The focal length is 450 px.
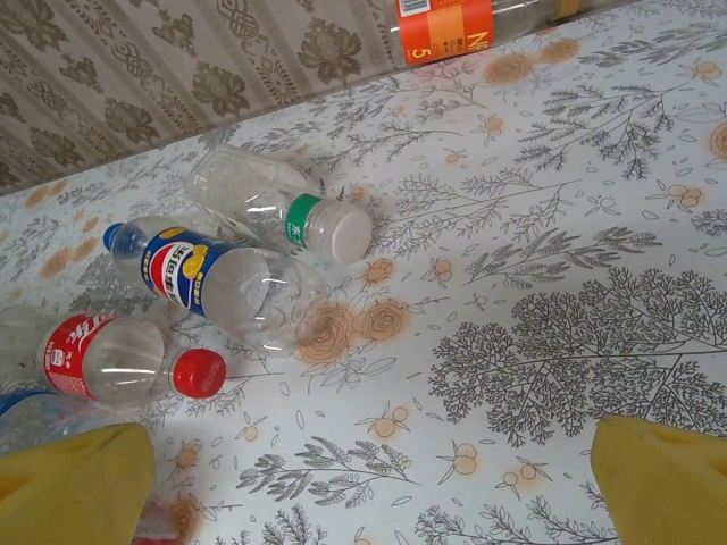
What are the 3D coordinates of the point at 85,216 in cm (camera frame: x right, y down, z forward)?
(-32.8, -6.5, 51.3)

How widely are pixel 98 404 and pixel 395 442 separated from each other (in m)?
0.207

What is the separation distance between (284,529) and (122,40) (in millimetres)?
493

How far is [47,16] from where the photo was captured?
449mm

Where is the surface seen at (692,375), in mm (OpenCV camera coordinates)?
(153, 48, 206)

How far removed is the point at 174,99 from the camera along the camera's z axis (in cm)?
52.0

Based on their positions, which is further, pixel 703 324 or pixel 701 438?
pixel 703 324

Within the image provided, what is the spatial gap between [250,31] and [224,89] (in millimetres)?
82

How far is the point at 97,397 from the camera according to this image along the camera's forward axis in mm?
284

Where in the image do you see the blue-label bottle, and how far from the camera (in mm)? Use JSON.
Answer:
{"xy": [217, 285], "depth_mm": 273}

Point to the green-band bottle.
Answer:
[290,209]

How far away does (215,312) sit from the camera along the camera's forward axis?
27.5cm

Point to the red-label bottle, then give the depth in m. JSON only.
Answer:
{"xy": [115, 363], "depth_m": 0.287}

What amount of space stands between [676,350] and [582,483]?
0.261 feet

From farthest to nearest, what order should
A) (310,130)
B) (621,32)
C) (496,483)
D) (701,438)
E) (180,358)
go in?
(310,130)
(621,32)
(180,358)
(496,483)
(701,438)

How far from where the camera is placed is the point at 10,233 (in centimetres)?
56.6

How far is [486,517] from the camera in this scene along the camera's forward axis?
0.207 m

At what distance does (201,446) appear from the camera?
28.7 centimetres

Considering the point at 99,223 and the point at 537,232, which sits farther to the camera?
the point at 99,223

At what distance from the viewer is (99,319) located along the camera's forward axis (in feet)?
0.991
